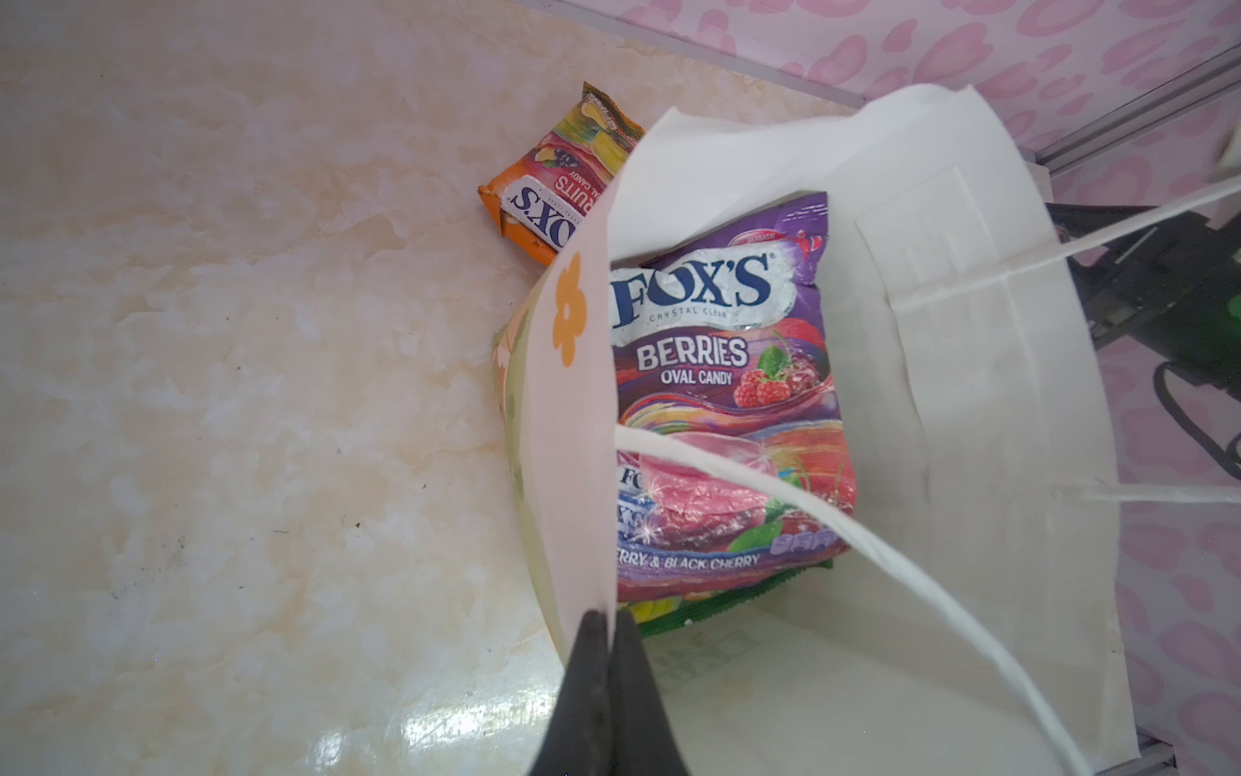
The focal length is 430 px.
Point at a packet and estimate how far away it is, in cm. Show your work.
Location: (540, 198)
Endpoints: (506, 236), (612, 102)
Apparent size = sqrt((612 - 506)^2 + (236 - 102)^2) = 171 px
Actual size ≈ 13.7 cm
Depth = focal length * actual size / apparent size = 430 * 13.7 / 171 = 34.5 cm
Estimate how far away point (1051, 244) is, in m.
0.162
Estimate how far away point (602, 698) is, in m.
0.070
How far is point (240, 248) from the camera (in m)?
0.288
